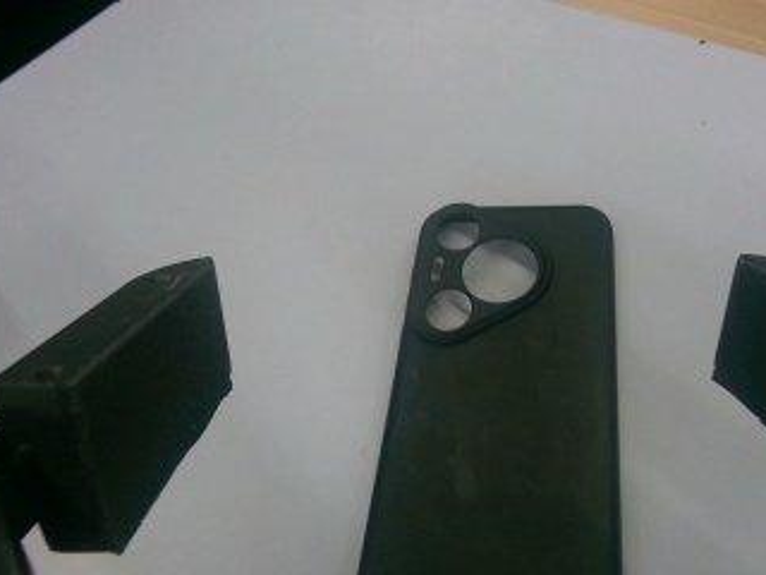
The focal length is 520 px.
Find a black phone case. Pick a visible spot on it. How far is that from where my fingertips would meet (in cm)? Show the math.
Where the fingertips would meet: at (476, 317), depth ≈ 11.2 cm
Black phone case: at (496, 489), depth ≈ 16.1 cm
Ahead = object depth - fingertip depth = 16.1 - 11.2 = 4.9 cm
Right of the fingertips ≈ 1.0 cm
Down from the fingertips ≈ 5.6 cm
Total distance = √(ahead² + right² + down²) = √(4.9² + 1.0² + 5.6²) = 7.5 cm
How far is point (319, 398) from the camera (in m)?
0.200
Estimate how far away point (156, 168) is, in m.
0.293
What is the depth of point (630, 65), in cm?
26.0
